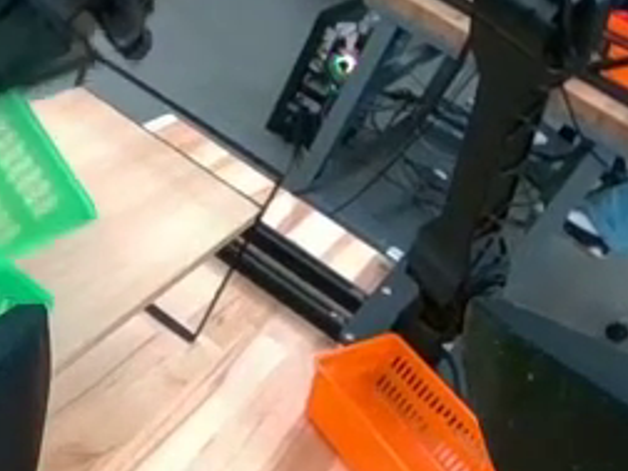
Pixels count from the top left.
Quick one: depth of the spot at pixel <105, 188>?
That's 23.5 in.
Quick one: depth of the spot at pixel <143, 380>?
That's 26.6 in.
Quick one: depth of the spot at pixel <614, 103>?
That's 84.7 in.
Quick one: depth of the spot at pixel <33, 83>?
That's 13.5 in.
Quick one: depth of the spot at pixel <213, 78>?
That's 131.2 in.
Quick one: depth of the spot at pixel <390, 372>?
That's 30.5 in.
